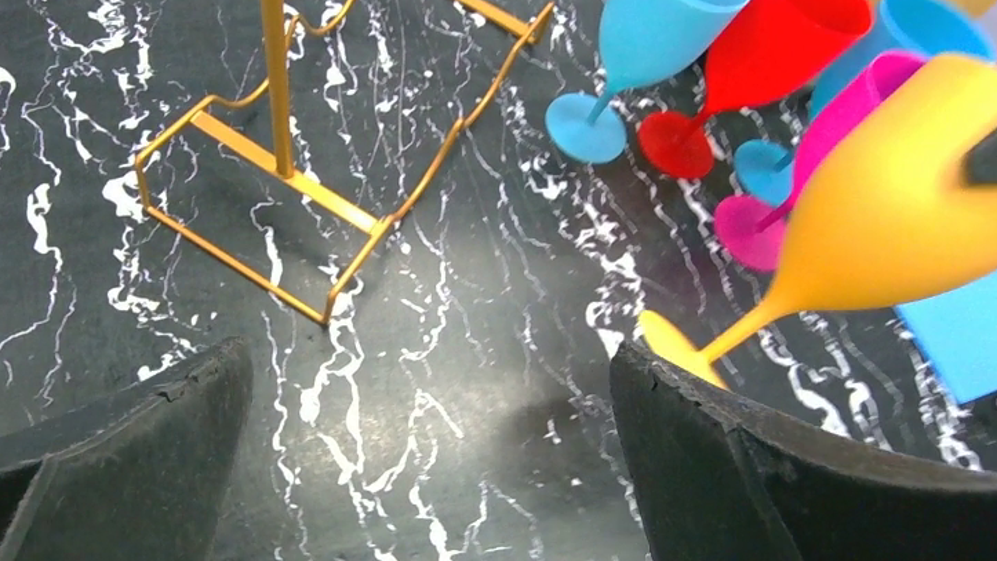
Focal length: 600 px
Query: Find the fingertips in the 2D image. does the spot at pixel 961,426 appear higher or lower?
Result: lower
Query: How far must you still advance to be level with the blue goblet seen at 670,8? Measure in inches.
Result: 11.2in
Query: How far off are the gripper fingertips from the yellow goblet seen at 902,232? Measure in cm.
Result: 20.8cm
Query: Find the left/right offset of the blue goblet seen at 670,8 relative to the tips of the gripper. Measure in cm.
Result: right by 14.6cm
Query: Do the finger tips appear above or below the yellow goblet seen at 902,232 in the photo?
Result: below
